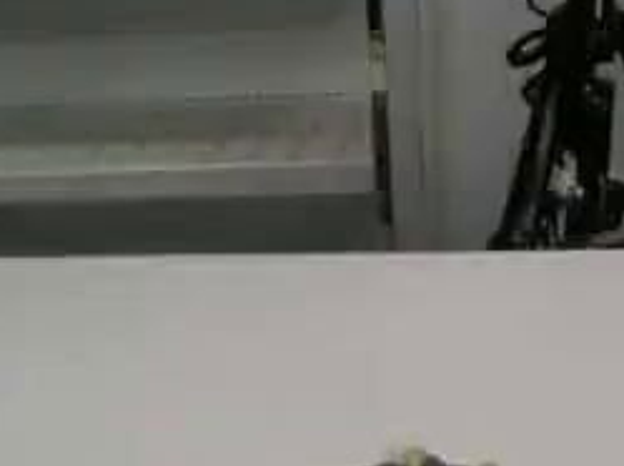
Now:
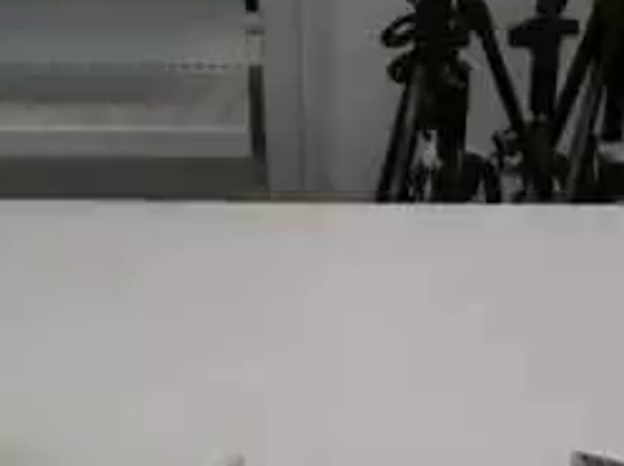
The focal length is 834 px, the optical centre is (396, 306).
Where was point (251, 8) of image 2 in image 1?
[375, 31]
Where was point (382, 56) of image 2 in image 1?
[509, 76]
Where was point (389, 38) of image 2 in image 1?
[516, 56]
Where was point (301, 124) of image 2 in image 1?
[420, 152]
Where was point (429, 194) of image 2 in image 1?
[563, 226]
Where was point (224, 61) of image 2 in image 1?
[346, 88]
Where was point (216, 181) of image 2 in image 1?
[338, 218]
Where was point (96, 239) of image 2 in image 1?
[213, 302]
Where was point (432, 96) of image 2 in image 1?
[572, 118]
